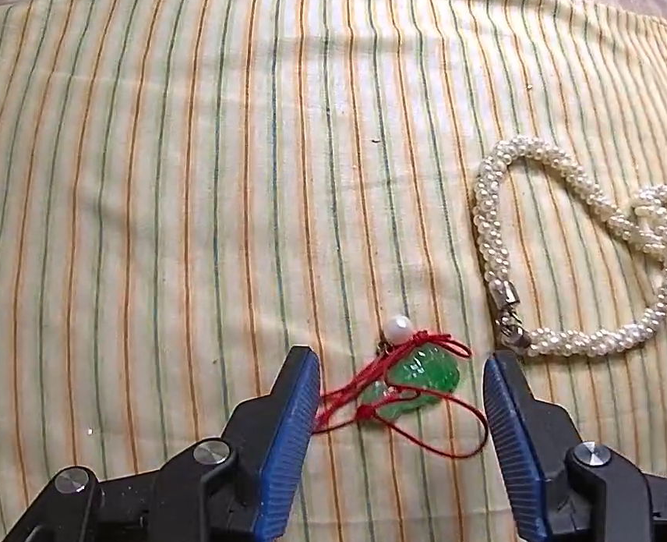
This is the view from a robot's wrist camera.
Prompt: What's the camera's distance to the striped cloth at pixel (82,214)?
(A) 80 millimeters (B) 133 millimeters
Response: B

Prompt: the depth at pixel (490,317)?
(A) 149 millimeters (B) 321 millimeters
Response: A

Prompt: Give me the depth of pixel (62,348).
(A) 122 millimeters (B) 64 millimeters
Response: A

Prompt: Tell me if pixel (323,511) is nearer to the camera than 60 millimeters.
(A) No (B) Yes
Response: A

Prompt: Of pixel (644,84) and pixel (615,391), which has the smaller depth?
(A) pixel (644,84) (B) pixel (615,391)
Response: B

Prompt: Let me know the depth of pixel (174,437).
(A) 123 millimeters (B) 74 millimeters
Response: A

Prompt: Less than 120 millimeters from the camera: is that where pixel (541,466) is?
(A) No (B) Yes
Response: B

